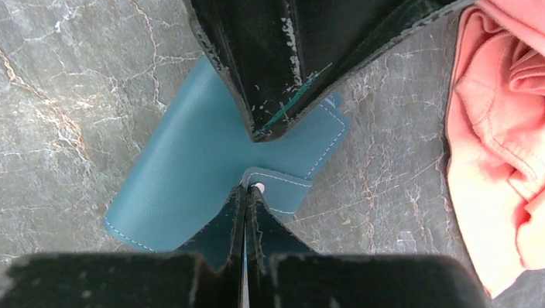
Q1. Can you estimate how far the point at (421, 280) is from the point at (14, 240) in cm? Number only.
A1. 17.8

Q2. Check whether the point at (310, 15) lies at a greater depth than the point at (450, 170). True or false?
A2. false

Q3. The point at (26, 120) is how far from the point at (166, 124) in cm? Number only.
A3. 5.8

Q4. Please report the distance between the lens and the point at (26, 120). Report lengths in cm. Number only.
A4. 13.2

